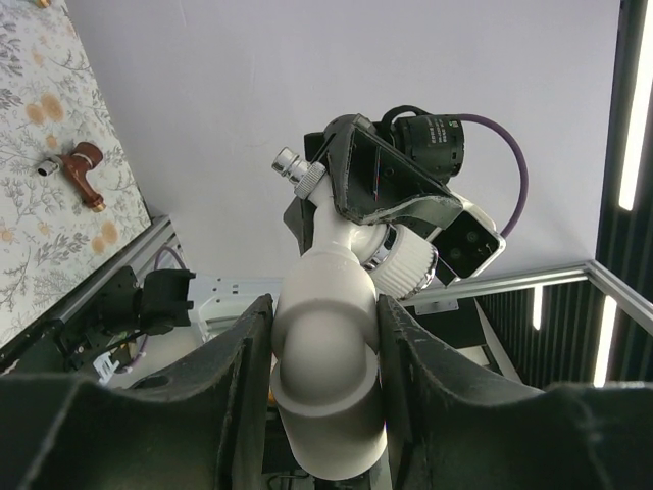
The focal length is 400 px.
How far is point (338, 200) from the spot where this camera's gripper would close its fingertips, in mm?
64

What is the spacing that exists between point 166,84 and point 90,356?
0.502 m

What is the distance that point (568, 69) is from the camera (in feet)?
2.388

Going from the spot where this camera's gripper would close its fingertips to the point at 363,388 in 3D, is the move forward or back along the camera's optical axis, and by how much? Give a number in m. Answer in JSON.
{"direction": "back", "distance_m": 0.034}

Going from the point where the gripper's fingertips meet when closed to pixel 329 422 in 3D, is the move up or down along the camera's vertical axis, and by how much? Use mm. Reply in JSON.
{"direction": "down", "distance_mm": 29}

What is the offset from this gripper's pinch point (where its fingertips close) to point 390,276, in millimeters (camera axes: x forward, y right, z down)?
(70, 34, -3)

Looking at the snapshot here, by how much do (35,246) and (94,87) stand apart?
0.327m

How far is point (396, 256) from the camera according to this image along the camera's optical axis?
217 millimetres

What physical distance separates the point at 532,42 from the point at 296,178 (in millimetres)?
695

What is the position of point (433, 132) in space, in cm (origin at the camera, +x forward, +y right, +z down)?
(33.0, 8.3, -9.4)

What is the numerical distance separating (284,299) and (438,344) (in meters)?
0.056

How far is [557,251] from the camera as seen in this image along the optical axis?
895 millimetres

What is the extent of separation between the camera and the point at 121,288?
64.9cm

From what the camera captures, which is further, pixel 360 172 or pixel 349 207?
pixel 360 172

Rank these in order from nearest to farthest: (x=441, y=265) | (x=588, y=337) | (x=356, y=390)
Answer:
(x=356, y=390) < (x=441, y=265) < (x=588, y=337)

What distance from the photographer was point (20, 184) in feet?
1.640

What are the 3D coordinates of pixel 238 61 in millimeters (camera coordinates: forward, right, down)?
(735, -175, -341)

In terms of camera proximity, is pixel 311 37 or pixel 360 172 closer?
pixel 360 172

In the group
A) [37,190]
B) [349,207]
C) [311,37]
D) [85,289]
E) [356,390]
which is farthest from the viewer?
[311,37]

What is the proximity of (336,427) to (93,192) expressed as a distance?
0.625 m

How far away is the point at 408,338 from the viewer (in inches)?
3.82

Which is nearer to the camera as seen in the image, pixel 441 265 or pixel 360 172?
pixel 360 172

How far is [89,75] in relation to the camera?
2.203 ft

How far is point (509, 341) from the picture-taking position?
4657 millimetres

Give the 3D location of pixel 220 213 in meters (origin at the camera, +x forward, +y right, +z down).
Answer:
(0.873, -0.244, -0.070)

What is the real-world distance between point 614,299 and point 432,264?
80.7 cm

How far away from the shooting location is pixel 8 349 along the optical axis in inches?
17.68
